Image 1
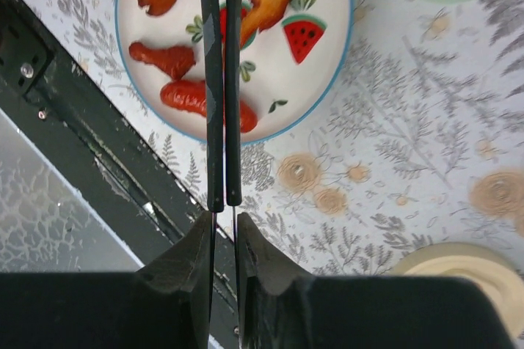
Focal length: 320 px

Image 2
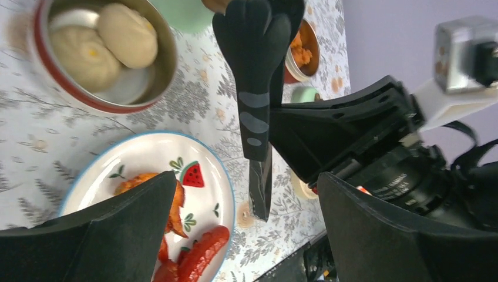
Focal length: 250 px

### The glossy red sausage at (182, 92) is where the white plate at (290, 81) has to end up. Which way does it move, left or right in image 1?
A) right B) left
B) left

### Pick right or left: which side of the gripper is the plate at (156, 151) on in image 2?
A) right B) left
B) left

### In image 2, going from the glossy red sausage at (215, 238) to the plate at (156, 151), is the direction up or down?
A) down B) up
B) up

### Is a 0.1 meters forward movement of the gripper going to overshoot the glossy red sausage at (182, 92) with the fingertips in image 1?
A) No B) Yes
A) No

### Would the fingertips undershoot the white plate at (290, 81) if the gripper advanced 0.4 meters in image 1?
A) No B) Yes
A) No

